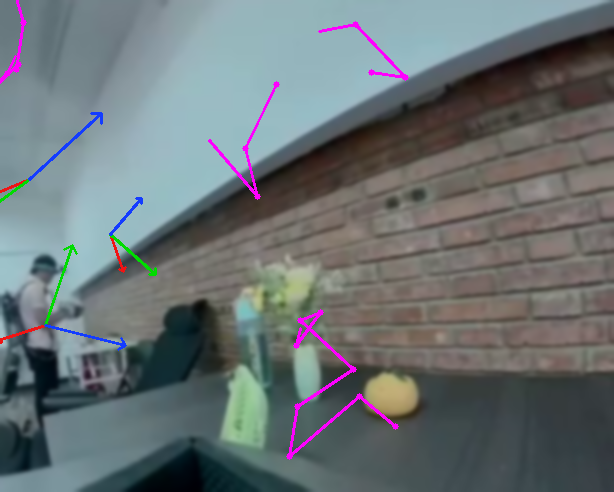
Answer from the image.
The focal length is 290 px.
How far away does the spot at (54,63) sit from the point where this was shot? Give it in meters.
1.69
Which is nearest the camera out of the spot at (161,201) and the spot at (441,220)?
spot at (441,220)
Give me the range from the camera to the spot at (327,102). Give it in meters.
0.81
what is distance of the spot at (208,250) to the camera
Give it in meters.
1.34
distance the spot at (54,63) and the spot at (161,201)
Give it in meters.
1.88
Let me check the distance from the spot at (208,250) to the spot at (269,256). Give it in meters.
0.40
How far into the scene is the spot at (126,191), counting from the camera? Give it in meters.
1.70
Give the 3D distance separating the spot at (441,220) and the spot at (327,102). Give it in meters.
0.42
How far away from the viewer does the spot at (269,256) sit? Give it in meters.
1.10
